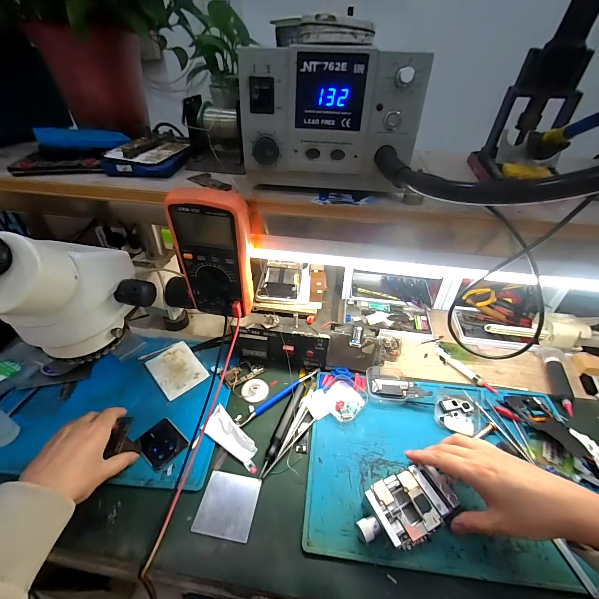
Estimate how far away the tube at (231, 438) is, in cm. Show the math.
Edges: (205, 425), (256, 470)
True span: about 9.7 cm
Span in pixels = sqrt((256 - 205)^2 + (470 - 425)^2) = 68 px
Focal length: about 300 px
Distance = focal length * true span / span in pixels = 300 * 9.7 / 68 = 42.8 cm
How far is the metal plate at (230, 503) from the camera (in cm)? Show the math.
Edges: (234, 474), (218, 538)
True span: about 8.2 cm
Span in pixels = sqrt((234 - 218)^2 + (538 - 474)^2) = 66 px
Distance = focal length * true span / span in pixels = 300 * 8.2 / 66 = 37.3 cm
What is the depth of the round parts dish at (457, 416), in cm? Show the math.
Edges: (441, 390), (473, 436)
True span: about 8.8 cm
Span in pixels = sqrt((473 - 441)^2 + (436 - 390)^2) = 56 px
Distance = focal length * true span / span in pixels = 300 * 8.8 / 56 = 47.1 cm
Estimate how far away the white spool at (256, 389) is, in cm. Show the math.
Edges: (240, 390), (269, 390)
True span: about 4.8 cm
Span in pixels = 269 - 240 = 29 px
Distance = focal length * true span / span in pixels = 300 * 4.8 / 29 = 49.7 cm
